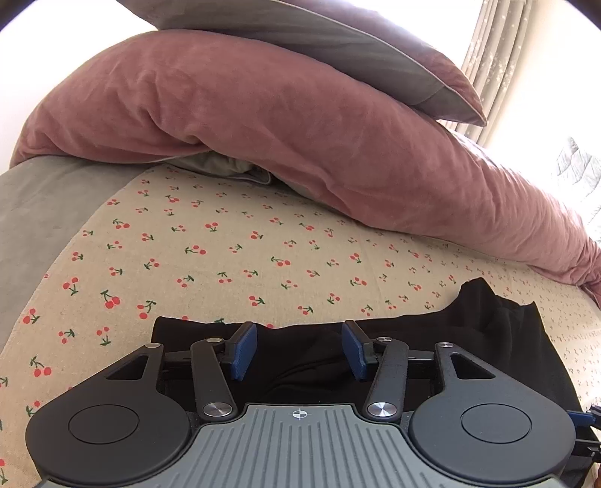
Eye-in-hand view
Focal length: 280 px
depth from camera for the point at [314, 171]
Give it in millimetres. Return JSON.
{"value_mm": 323}
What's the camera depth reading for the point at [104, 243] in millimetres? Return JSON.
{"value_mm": 200}
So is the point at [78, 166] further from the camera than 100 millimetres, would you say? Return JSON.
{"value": true}
